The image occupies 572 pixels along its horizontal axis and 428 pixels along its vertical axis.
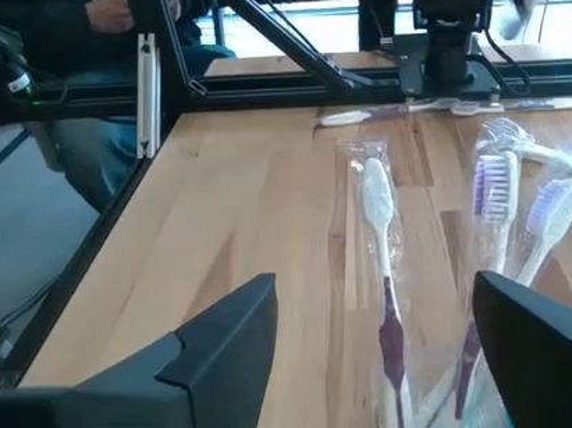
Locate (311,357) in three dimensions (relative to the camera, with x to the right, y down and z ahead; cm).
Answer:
(1.8, 9.9, 31.2)

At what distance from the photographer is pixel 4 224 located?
74.45 inches

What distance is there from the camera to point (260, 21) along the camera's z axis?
0.542 meters

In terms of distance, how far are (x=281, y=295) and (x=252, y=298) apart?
0.275 m

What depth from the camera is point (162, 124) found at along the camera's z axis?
0.585 meters

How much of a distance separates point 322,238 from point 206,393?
0.343m

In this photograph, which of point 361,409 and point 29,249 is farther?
point 29,249

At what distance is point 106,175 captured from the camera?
3.184 feet

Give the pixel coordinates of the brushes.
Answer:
(497,199)

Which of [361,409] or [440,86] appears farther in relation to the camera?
[440,86]

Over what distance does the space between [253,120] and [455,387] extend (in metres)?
0.416

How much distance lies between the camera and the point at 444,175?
0.449m

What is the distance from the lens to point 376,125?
1.777 feet

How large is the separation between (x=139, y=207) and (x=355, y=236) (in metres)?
0.223

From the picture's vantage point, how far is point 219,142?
556 millimetres

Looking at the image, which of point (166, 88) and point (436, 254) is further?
point (166, 88)

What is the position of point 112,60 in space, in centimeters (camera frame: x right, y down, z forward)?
(-41.1, -36.8, 112.6)

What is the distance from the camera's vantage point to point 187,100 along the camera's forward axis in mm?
615
